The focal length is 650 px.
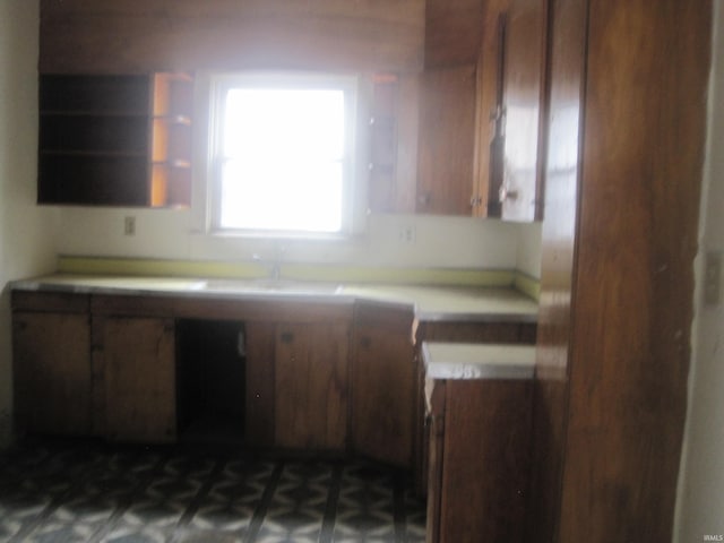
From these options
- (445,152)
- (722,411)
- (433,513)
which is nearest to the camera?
(722,411)

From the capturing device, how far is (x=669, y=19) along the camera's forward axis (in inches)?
54.0

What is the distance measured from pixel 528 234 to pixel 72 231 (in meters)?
2.56

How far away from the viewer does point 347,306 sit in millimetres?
3076

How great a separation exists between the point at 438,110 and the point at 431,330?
114cm

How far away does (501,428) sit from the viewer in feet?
5.75

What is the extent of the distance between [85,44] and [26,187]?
80cm

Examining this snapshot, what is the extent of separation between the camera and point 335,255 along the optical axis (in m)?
3.64

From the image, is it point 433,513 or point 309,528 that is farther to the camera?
point 309,528

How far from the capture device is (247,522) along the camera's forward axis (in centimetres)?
255

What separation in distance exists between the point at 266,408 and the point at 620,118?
2.25 m

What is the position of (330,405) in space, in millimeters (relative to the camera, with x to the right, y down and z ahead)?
(-149, 642, 3111)

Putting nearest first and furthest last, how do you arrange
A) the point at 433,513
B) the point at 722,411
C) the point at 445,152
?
1. the point at 722,411
2. the point at 433,513
3. the point at 445,152

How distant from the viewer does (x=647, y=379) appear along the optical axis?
1436 mm

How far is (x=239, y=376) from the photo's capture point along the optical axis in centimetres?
370

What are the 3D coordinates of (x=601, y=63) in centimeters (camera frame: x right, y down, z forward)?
(51, -44, 138)

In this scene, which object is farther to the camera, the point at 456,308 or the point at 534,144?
the point at 456,308

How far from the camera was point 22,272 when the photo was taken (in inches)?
133

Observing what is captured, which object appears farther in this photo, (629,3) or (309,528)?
(309,528)

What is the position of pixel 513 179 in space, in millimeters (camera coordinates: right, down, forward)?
(542, -331, 2328)

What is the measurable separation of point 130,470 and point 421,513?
1373 mm

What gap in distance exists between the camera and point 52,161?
357cm

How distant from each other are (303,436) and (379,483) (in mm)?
436
